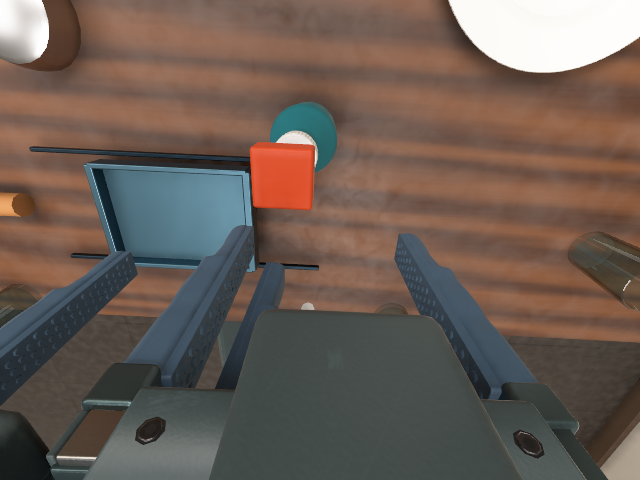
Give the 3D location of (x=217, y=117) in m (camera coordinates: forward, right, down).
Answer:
(0.355, -0.124, -0.148)

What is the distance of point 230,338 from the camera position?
1.217m

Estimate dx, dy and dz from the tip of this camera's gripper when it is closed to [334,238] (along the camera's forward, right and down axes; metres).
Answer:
(0.254, 0.018, -0.004)

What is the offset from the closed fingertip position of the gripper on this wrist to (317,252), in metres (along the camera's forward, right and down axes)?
(0.264, -0.007, 0.017)

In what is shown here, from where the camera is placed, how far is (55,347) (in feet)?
0.424

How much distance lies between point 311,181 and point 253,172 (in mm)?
30

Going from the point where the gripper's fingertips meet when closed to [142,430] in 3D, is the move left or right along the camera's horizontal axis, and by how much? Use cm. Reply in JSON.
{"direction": "left", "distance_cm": 3.4}

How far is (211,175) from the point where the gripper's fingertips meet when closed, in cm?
24.2

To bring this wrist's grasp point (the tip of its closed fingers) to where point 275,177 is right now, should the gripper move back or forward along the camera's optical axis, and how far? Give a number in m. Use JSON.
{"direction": "back", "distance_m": 0.019}

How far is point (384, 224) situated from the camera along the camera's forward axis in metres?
0.410

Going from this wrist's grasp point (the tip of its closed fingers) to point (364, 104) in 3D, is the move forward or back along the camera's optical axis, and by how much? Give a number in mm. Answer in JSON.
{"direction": "forward", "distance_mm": 175}

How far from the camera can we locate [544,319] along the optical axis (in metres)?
0.476

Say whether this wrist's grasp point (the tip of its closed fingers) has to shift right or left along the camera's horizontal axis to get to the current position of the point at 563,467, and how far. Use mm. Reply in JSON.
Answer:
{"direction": "right", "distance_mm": 38}

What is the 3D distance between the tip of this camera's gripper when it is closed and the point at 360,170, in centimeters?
23.3

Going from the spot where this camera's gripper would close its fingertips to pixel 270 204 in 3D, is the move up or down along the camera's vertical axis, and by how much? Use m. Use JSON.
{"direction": "up", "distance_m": 0.020}

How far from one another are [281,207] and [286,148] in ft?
0.100

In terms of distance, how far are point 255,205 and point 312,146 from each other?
4.3 centimetres

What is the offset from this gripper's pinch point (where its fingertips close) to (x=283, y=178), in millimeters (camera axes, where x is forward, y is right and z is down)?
(-19, -22, -33)

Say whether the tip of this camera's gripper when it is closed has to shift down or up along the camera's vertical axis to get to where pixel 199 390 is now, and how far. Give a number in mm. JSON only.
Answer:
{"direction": "down", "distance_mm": 29}

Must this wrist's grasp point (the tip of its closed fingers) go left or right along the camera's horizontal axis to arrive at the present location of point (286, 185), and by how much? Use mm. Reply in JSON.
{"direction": "left", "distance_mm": 20}
